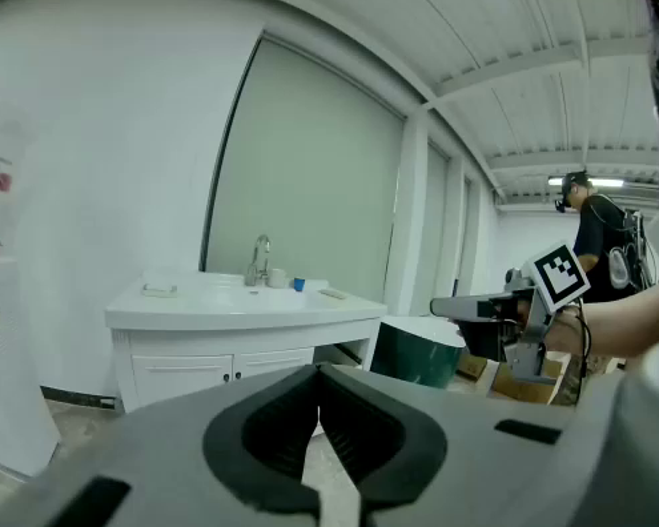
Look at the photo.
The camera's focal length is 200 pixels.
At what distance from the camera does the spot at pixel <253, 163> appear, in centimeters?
107.0 centimeters
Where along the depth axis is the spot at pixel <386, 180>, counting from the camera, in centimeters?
175.3 centimeters
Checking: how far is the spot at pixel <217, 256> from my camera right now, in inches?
39.5 inches
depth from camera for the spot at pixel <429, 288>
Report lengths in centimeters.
229.6 centimeters
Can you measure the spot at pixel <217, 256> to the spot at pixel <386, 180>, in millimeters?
1545 millimeters
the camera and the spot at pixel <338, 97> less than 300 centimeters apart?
yes
